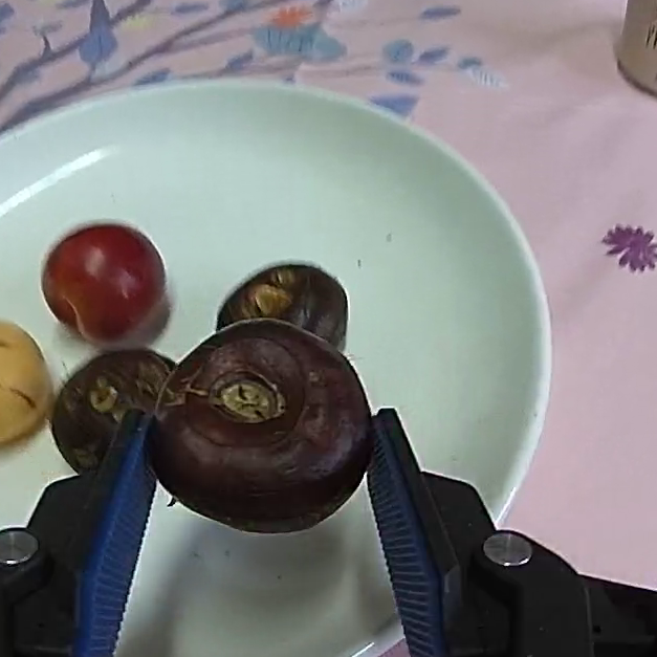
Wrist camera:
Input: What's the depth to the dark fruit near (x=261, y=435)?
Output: 11 cm
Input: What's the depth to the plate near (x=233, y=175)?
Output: 27 cm
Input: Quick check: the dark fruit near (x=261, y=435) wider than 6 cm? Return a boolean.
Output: False
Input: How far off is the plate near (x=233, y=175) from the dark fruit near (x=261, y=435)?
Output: 17 cm
